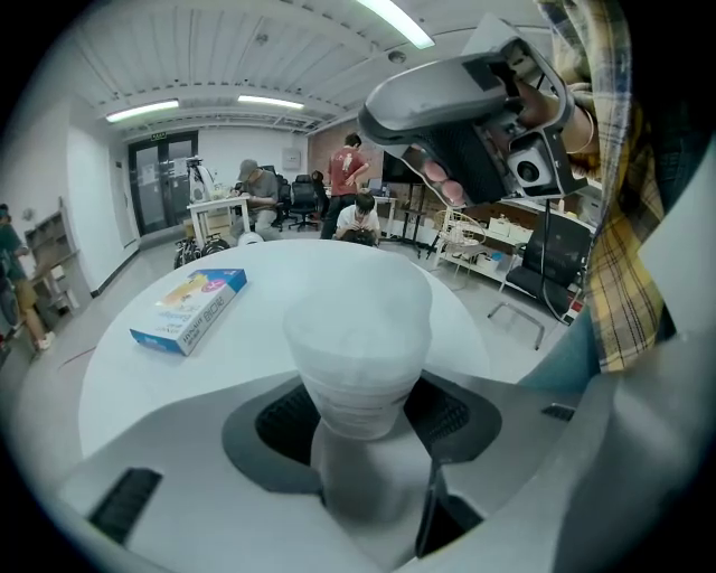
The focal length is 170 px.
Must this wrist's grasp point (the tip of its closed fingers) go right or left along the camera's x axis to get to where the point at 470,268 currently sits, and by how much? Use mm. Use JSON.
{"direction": "right", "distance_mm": 1275}

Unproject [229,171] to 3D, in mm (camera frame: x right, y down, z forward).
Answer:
(-3159, -2769, 3035)

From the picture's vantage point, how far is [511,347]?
95.9cm

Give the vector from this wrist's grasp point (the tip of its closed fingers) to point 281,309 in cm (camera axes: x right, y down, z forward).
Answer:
(-9.3, -2.8, 6.2)

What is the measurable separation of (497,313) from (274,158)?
570.0 cm

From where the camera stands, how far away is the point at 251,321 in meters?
0.15

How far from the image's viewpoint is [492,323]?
1.18 metres

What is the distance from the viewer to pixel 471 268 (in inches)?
69.13

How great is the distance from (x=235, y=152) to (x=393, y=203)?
402.2 cm

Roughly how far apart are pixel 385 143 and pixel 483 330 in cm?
147.2

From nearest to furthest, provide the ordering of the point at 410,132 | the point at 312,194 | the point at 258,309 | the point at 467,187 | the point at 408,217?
the point at 410,132 → the point at 467,187 → the point at 258,309 → the point at 408,217 → the point at 312,194

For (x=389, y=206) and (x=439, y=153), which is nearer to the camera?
(x=439, y=153)

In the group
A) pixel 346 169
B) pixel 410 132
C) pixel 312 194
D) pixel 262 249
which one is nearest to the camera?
pixel 410 132

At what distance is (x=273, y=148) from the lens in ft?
11.55

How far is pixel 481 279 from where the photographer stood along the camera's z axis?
6.090 ft

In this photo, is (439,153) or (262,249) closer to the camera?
(439,153)

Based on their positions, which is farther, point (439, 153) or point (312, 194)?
point (312, 194)

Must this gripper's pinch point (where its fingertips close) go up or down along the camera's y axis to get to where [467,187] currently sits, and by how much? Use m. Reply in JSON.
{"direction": "up", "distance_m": 0.122}

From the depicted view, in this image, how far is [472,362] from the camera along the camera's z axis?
125 mm

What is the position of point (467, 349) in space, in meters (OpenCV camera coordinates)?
(0.099, 0.060, 0.136)

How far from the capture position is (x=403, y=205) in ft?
8.43

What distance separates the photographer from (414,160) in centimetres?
10.6

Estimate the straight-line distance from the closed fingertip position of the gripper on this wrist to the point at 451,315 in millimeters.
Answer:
120

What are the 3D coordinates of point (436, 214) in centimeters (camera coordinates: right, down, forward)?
(119.1, -111.2, 238.9)

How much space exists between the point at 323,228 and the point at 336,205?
15.29 inches

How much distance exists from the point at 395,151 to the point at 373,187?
3109 mm

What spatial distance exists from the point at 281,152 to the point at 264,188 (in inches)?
139.37
